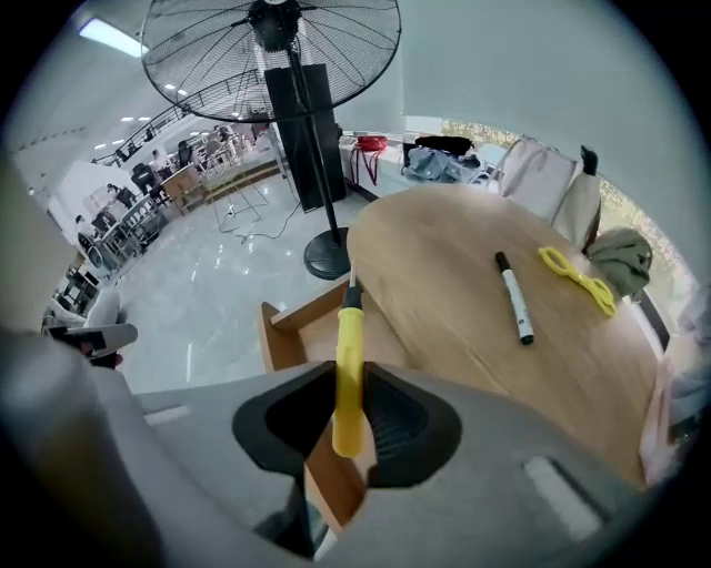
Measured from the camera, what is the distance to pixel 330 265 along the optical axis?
828mm

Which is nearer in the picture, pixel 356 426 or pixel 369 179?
pixel 356 426

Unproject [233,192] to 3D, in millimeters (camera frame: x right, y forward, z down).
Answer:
(-1838, 2159, -1372)

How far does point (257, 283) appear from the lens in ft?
2.864

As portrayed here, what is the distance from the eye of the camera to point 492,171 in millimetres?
456

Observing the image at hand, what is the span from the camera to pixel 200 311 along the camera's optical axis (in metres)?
0.796

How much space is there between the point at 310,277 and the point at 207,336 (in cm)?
63.6

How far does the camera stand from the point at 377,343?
10.91 inches

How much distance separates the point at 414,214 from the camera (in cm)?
31.4

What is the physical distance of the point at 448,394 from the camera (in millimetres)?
60

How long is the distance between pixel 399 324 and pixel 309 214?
4.229ft

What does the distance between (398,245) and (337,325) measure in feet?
0.603

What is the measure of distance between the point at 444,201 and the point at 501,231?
5.61 inches

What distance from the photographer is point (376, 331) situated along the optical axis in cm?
29.0

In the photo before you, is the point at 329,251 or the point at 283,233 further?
the point at 283,233

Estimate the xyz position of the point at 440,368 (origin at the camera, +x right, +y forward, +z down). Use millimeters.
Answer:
(89, 142, 89)

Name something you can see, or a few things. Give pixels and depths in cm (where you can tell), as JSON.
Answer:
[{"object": "oval wooden table", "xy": [444, 277], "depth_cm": 20.9}, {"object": "black-and-white marker", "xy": [512, 296]}, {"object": "yellow-handled screwdriver", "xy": [349, 365], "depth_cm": 10.4}, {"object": "open wooden drawer", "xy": [311, 323], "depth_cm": 32.4}]

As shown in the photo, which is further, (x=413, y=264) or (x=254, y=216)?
(x=254, y=216)
